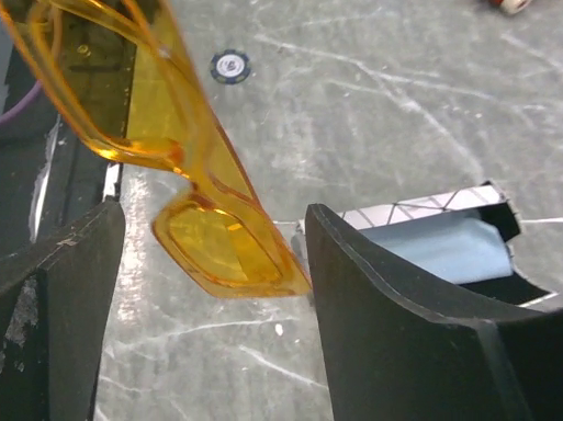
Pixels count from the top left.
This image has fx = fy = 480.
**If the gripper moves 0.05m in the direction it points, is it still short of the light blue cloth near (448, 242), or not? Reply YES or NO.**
YES

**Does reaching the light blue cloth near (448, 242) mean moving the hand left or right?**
The answer is right.

